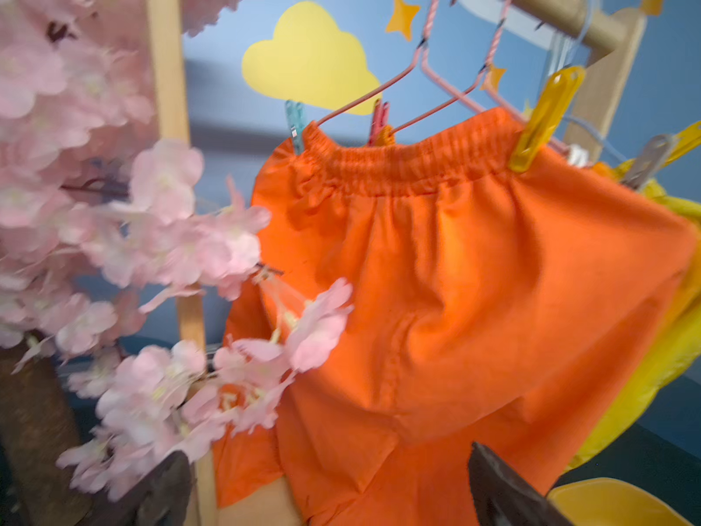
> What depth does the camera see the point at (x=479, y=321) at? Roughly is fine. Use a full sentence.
The z-distance from the camera to the point at (x=479, y=321) is 8 inches.
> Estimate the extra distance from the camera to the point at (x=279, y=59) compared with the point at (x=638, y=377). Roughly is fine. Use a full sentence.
Compared with the point at (x=638, y=377), the point at (x=279, y=59) is farther from the lens by 7 inches.
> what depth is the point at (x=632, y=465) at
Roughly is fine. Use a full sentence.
The z-distance from the camera to the point at (x=632, y=465) is 20 inches.
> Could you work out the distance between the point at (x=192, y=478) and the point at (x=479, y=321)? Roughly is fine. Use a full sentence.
As the crow flies, the point at (x=192, y=478) to the point at (x=479, y=321) is 10 inches.
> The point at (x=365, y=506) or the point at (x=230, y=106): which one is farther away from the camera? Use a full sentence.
Comparing the point at (x=230, y=106) and the point at (x=365, y=506), the more distant object is the point at (x=230, y=106).
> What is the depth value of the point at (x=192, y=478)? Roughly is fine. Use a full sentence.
In this image, the depth of the point at (x=192, y=478) is roughly 9 inches.
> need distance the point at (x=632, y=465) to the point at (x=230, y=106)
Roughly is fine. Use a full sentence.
The actual distance between the point at (x=632, y=465) and the point at (x=230, y=106) is close to 33 inches.
